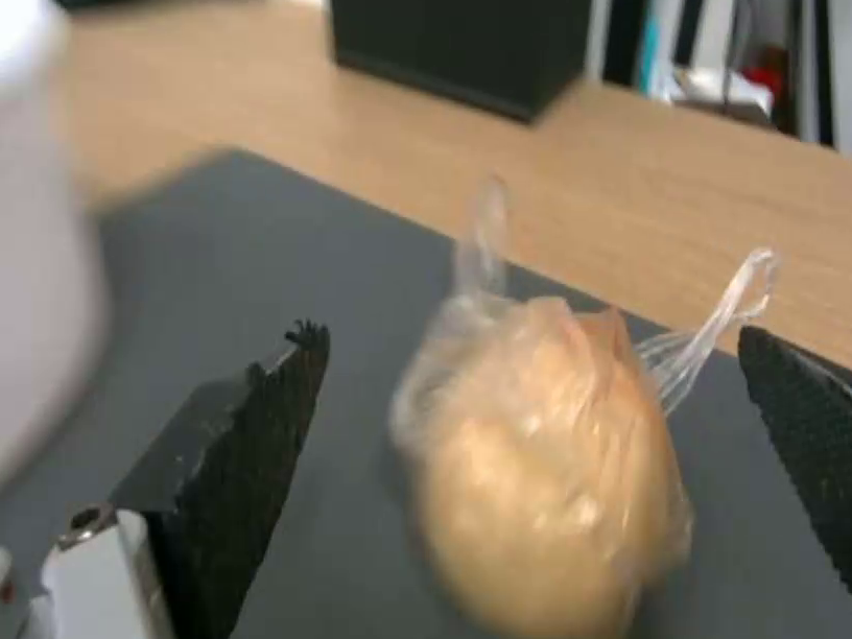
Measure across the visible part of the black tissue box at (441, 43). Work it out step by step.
True size ≈ 21.0 cm
Edge pixels: (334, 43), (586, 43)
Apparent size = 586 - 334 = 252 px
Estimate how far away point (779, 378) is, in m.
0.112
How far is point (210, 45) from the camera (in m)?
0.418
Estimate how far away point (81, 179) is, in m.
0.276
